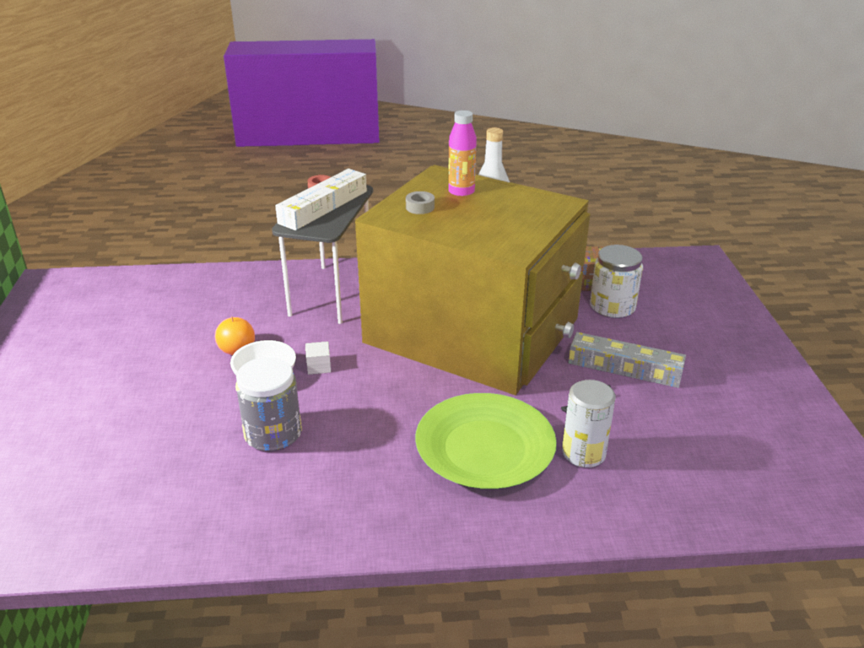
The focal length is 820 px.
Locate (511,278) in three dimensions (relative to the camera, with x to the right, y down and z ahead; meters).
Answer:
(0.122, -0.069, 1.261)

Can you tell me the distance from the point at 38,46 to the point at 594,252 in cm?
327.7

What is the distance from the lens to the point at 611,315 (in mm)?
1563

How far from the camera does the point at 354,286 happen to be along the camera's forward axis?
5.459ft

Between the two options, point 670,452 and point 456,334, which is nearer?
point 670,452

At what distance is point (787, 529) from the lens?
1137 millimetres

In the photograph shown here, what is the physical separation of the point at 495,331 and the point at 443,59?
3761 millimetres

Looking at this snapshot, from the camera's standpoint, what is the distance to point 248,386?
47.27 inches

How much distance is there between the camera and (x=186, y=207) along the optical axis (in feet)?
12.60

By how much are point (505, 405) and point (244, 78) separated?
11.182 feet

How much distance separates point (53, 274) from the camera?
5.577 ft

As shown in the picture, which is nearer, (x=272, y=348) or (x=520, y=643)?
(x=272, y=348)

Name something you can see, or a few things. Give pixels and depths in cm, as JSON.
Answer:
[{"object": "plate", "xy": [485, 440], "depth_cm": 127.9}, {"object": "block", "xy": [318, 358], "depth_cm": 140.6}]

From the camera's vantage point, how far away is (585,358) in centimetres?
143.1

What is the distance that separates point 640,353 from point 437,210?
0.43 m

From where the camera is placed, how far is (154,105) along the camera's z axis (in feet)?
15.28

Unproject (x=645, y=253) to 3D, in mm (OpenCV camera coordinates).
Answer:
(461, -153, 1778)

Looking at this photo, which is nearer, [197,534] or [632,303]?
[197,534]
